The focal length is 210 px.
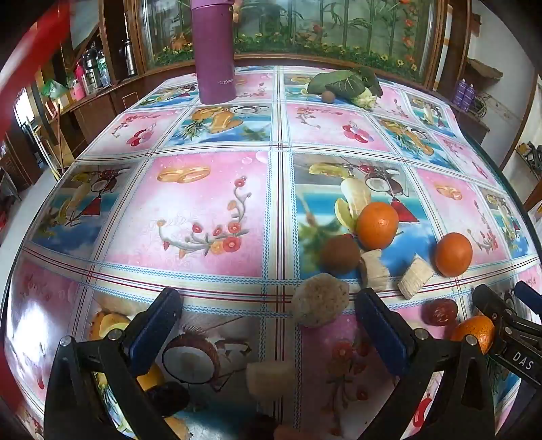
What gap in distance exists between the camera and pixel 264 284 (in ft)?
0.391

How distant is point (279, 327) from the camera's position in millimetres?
104

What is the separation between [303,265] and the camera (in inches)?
4.97

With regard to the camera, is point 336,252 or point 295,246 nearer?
point 336,252

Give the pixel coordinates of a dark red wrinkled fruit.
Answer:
(440,312)

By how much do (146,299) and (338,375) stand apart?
120 mm

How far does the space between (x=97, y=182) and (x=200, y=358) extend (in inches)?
8.74

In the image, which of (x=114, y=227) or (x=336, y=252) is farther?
(x=114, y=227)

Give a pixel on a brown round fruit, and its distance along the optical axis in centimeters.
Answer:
[340,253], 10.8 centimeters

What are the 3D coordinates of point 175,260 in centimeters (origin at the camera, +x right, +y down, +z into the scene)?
(-6.1, 2.0, 12.7)

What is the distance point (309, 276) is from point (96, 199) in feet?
0.718

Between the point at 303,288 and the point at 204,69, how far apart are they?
0.332 meters

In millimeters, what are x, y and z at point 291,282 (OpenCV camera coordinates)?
(13, 31, 120)

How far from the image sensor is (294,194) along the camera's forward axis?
16.2 centimetres

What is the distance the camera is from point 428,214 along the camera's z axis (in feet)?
0.501

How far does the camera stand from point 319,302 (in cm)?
8.8

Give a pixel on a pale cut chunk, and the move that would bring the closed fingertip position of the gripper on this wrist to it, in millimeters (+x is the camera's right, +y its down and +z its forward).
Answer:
(415, 282), offset (84, -4, -35)

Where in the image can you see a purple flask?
(213,50)

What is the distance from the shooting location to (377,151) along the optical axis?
0.207 meters

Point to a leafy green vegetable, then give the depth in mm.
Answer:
(345,84), 282 mm

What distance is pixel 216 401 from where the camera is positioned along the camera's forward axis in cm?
7.7

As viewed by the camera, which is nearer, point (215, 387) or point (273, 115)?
point (215, 387)
